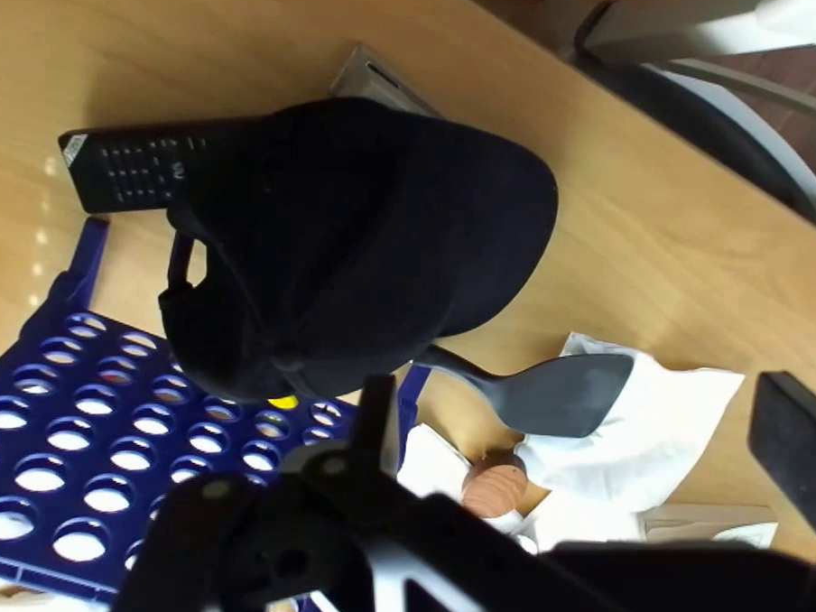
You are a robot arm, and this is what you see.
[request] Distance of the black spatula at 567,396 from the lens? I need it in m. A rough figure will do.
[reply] 0.54
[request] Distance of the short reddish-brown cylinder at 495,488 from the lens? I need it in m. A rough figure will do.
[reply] 0.58
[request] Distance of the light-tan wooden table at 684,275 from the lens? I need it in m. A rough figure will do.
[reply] 0.51
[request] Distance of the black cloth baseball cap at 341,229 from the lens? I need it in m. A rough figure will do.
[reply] 0.34
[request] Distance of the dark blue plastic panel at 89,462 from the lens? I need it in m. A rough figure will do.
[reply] 0.36
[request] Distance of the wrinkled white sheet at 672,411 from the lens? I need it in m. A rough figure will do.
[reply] 0.57
